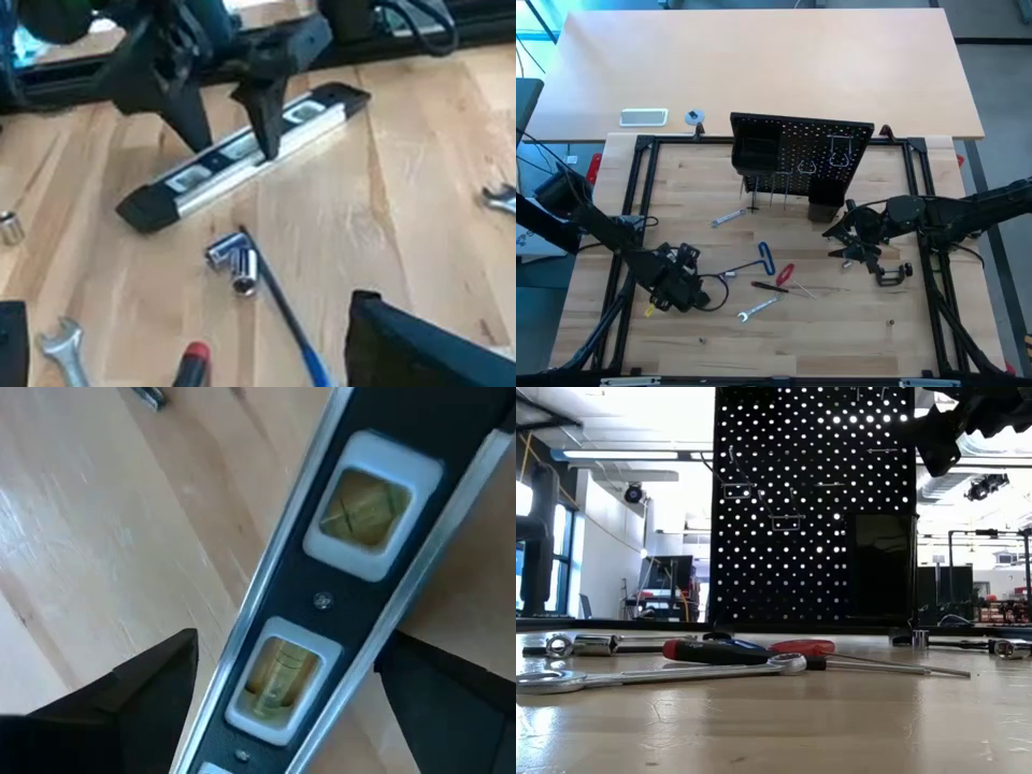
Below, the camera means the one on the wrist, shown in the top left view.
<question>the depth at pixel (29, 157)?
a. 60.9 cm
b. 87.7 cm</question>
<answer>a</answer>
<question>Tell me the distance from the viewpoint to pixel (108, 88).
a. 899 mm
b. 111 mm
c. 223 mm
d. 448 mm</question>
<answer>d</answer>
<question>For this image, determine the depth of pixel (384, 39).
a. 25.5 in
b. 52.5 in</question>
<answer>a</answer>
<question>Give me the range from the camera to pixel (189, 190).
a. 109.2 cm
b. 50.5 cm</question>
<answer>b</answer>
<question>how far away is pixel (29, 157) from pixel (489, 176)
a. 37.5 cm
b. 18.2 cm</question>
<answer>a</answer>
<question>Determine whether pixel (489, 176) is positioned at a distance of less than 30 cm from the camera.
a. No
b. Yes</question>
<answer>a</answer>
